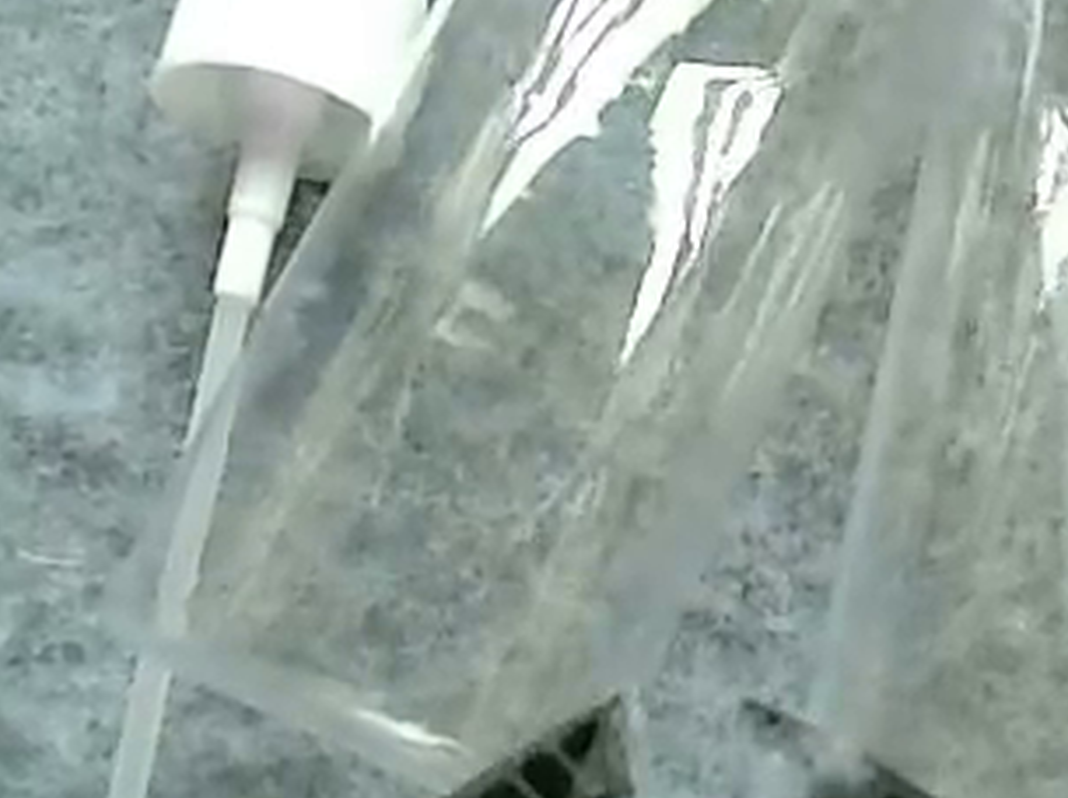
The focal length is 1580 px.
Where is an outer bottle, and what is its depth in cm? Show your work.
Pixel: (526, 341)
Edge pixels: (414, 113), (821, 299)
Size in the image = √((821 - 414)² + (299 - 113)²) = 447 px
Real size ≈ 4.5 cm
Depth = focal length · real size / size in the image = 1580 · 4.5 / 447 = 15.9 cm
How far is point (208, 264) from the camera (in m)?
0.158
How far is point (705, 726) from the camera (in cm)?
14.9
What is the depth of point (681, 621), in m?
0.151
